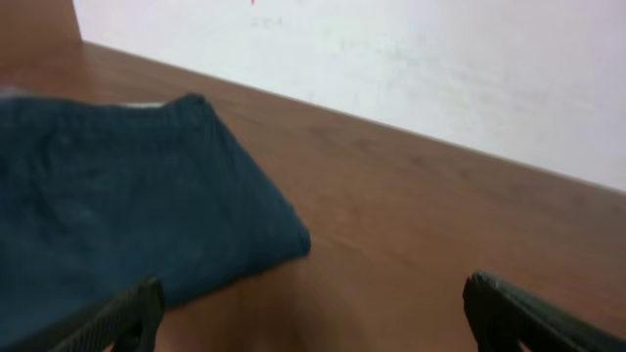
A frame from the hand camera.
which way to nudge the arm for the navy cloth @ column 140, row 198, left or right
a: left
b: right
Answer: a
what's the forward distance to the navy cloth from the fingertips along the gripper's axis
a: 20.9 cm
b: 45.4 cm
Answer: a
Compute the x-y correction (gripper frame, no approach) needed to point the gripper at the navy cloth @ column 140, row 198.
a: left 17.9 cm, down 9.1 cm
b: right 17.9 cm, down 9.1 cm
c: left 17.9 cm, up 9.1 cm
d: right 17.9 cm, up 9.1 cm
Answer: a
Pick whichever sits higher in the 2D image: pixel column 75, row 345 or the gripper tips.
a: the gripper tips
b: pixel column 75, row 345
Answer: a
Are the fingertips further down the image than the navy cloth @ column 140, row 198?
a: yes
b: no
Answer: a
